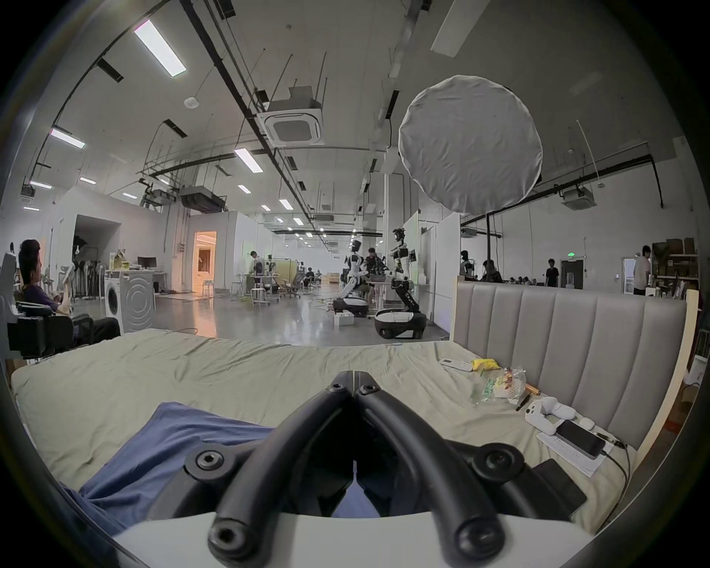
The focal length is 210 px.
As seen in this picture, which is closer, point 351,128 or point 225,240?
point 351,128

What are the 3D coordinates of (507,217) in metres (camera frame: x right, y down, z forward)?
(6.284, -2.769, 6.930)

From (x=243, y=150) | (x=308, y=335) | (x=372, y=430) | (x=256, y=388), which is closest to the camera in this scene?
(x=372, y=430)

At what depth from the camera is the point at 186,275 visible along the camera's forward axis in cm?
588.4

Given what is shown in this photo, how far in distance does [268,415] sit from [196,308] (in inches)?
198.62

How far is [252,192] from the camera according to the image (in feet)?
23.061

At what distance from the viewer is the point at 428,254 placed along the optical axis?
12.467 ft

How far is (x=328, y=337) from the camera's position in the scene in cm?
289.0

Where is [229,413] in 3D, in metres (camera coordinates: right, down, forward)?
(-0.329, 0.340, 0.417)

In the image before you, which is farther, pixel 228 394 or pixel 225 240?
pixel 225 240

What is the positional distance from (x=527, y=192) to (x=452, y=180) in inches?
17.82

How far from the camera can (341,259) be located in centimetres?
733.4

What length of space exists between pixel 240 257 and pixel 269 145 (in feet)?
13.107

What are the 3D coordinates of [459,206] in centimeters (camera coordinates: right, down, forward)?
(64.4, -48.4, 114.4)

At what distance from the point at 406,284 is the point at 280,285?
4932 millimetres

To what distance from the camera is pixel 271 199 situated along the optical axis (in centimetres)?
726.3

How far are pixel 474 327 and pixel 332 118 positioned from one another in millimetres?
5844

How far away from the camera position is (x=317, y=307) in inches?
204.45

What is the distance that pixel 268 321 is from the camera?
11.961 feet

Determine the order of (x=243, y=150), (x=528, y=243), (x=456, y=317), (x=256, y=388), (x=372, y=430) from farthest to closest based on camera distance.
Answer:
(x=528, y=243), (x=243, y=150), (x=456, y=317), (x=256, y=388), (x=372, y=430)

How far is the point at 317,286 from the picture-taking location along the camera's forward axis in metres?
6.910

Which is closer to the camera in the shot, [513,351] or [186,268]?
[513,351]

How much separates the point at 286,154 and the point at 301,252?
352.5 centimetres
